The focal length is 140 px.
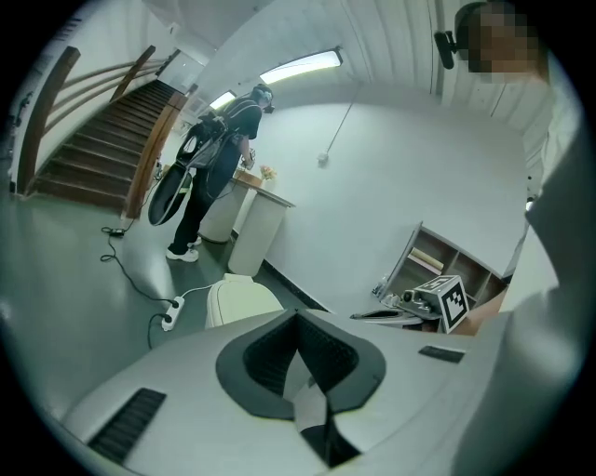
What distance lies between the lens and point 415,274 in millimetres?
825

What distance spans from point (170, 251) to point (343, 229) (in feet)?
4.810

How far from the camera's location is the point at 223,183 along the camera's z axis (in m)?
0.956

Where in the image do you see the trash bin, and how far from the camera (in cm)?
[237,301], 35.5 cm

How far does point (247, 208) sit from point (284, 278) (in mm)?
1113

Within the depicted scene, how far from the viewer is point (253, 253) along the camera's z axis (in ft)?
3.846

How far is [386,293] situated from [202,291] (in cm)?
126.1

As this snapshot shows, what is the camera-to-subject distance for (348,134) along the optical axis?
4.054ft

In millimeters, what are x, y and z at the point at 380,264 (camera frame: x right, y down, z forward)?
(647, 224, 1002)

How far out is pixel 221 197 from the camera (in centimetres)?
138.7

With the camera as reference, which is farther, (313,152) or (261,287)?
(313,152)

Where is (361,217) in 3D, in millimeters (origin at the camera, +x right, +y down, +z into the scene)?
(535, -162, 1116)

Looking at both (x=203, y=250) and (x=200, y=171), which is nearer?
(x=200, y=171)

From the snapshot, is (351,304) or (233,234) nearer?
(351,304)

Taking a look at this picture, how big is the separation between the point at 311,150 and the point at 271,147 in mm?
712

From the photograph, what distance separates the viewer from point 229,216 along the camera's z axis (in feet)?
4.970

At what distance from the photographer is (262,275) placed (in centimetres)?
140.8

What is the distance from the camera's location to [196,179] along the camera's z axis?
0.854 meters
